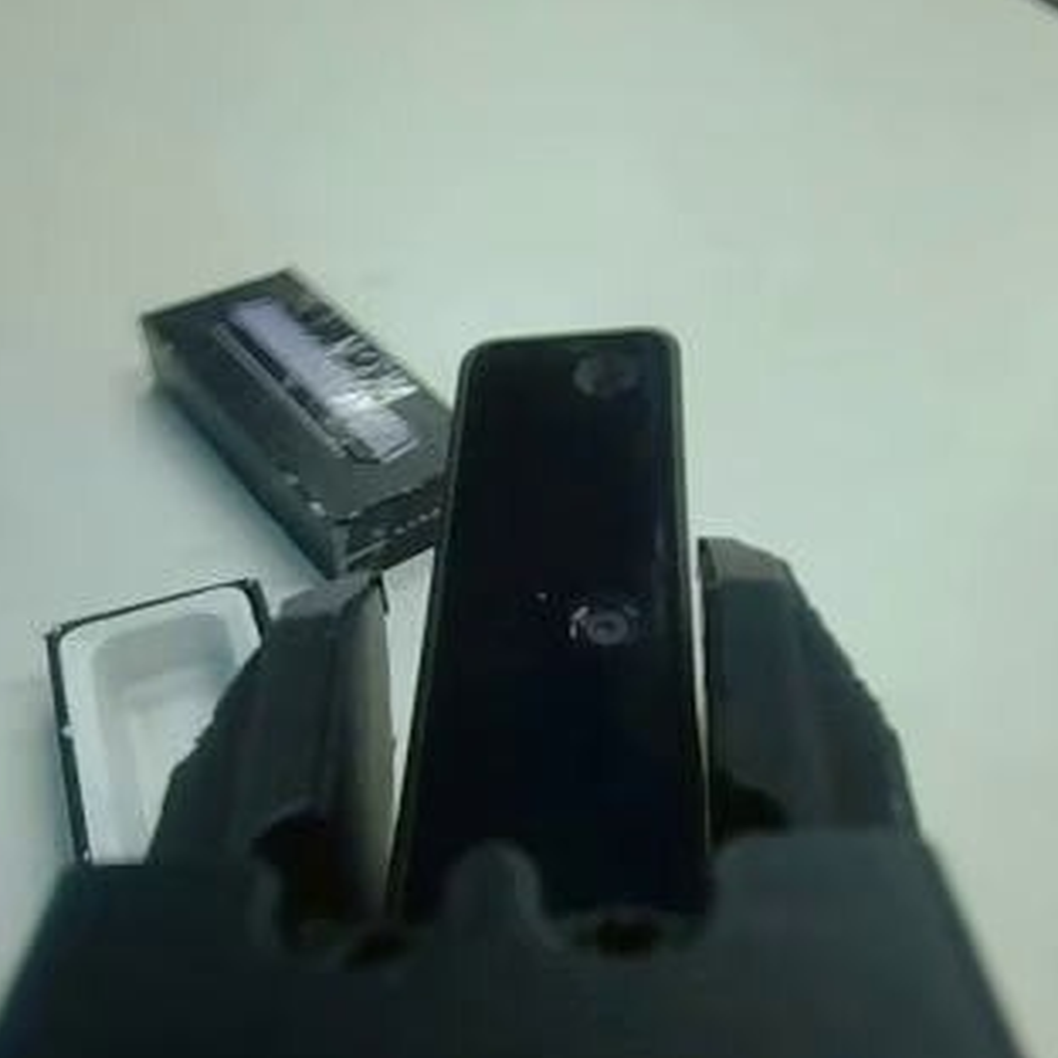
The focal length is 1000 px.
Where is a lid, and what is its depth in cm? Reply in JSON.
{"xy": [300, 405], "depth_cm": 28.9}
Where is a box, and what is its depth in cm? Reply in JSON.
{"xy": [150, 713], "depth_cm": 24.1}
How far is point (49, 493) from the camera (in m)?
0.296
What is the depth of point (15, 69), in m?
0.488
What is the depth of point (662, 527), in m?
0.105
